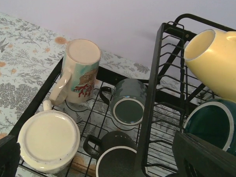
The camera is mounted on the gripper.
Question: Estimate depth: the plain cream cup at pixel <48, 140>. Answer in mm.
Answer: Measured from the camera, the plain cream cup at pixel <48, 140> is 280 millimeters away.

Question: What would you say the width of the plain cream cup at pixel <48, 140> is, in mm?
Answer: The width of the plain cream cup at pixel <48, 140> is 101 millimeters.

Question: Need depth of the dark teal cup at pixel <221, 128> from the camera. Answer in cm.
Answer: The distance between the lens and the dark teal cup at pixel <221, 128> is 16 centimeters.

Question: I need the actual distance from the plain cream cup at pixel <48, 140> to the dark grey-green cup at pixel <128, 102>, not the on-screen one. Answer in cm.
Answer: The vector from the plain cream cup at pixel <48, 140> to the dark grey-green cup at pixel <128, 102> has a length of 18 centimeters.

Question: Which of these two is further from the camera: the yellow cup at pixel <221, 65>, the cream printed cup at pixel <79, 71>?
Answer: Ranking the yellow cup at pixel <221, 65> and the cream printed cup at pixel <79, 71> by depth, the farther comes out as the cream printed cup.

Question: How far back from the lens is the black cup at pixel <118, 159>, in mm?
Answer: In camera coordinates, the black cup at pixel <118, 159> has a depth of 267 millimeters.

